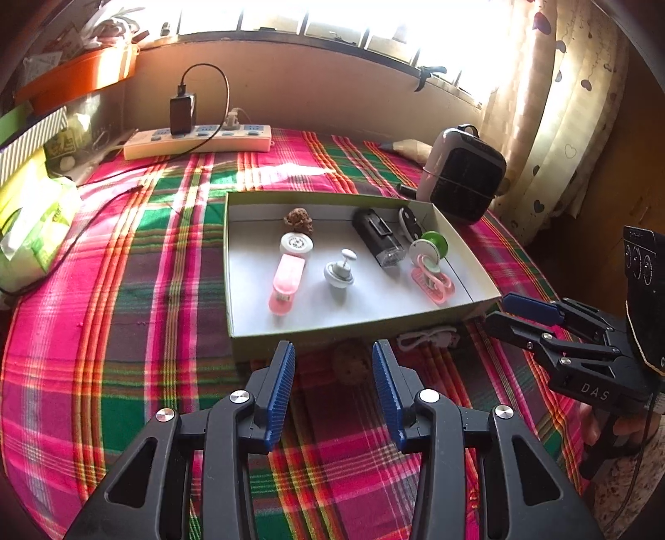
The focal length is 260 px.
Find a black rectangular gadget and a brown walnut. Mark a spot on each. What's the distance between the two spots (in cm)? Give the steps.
Black rectangular gadget: pixel (378, 241), depth ≈ 24.1 cm
Brown walnut: pixel (298, 219), depth ≈ 21.6 cm
Offset across the image ≈ 7.5 cm
Depth offset = 24.1 - 21.6 = 2.5 cm
Straight-line distance = √(offset across the image² + depth offset²) = √(7.5² + 2.5²) = 7.9 cm
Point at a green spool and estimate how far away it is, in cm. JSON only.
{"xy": [432, 247], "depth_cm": 23.4}
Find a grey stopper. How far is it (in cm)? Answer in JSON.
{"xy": [340, 272], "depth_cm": 20.1}
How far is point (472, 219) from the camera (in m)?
0.337
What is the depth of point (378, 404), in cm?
15.8
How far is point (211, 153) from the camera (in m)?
0.327
